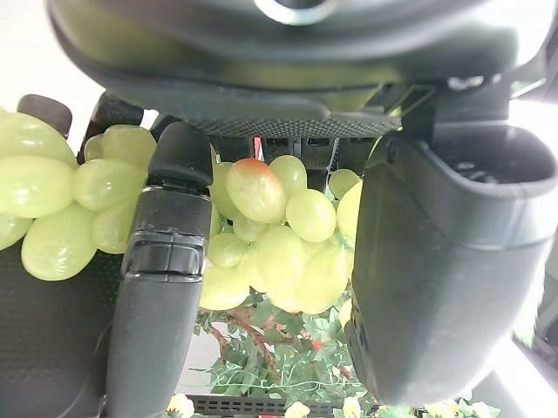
Compute the depth of pixel <106, 192> in camera coordinates. Don't use digits. -> Three inches
Quick one: depth of pixel <187, 102>? Don't use digits. -> Two inches
Q: distance between pixel <187, 102> and pixel <116, 135>? Don't use digits. -> Two inches
Depth reading at pixel <10, 302>? Don't use digits. -> Four inches
What's the distance from my viewpoint to pixel <116, 135>? Don't use digits. -> Four inches
What's the depth to pixel <199, 55>? Don't use digits. -> Two inches
